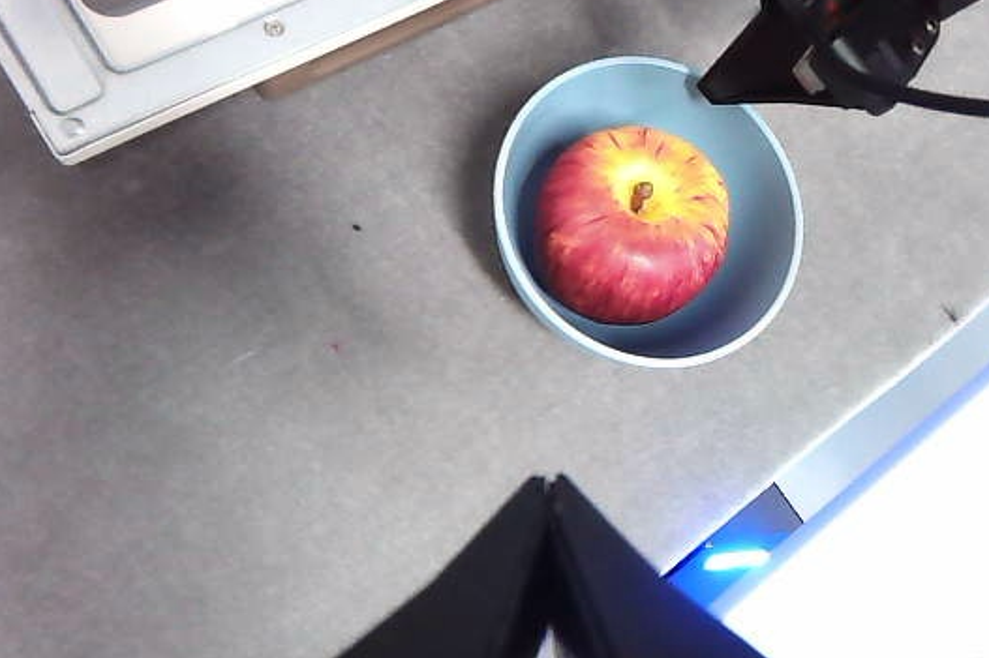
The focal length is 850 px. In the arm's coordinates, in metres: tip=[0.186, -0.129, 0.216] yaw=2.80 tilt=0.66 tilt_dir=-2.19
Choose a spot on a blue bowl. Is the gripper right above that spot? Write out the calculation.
Blue bowl: at (614, 90)
Where the gripper would land: (435, 558)
Gap right in the image ≈ 0.063 m
Gap up in the image ≈ 0.179 m
Image right, in the arm's axes = (cos(yaw), sin(yaw)) = (cos(2.80), sin(2.80)) = (-0.942, 0.335)
Image up, in the arm's axes = (-sin(yaw), cos(yaw)) = (-0.335, -0.942)
Move = gap right · image right + gap up · image up = 0.063 · (-0.942, 0.335) + 0.179 · (-0.335, -0.942) = (-0.119, -0.148) m
New position = tip + move = (0.186, -0.129) + (-0.119, -0.148) = (0.067, -0.277) m
Distance to move = √((-0.119)² + (-0.148)²) = 0.190 m
Lined up (within 0.02 m)? 0.190 ≥ 0.02, so no
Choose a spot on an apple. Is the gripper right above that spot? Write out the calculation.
Apple: at (631, 203)
Where the gripper would land: (435, 558)
Gap right in the image ≈ 0.061 m
Gap up in the image ≈ 0.121 m
Image right, in the arm's axes = (cos(yaw), sin(yaw)) = (cos(2.80), sin(2.80)) = (-0.942, 0.335)
Image up, in the arm's axes = (-sin(yaw), cos(yaw)) = (-0.335, -0.942)
Move = gap right · image right + gap up · image up = 0.061 · (-0.942, 0.335) + 0.121 · (-0.335, -0.942) = (-0.098, -0.094) m
New position = tip + move = (0.186, -0.129) + (-0.098, -0.094) = (0.088, -0.223) m
Distance to move = √((-0.098)² + (-0.094)²) = 0.136 m
Lined up (within 0.02 m)? 0.136 ≥ 0.02, so no
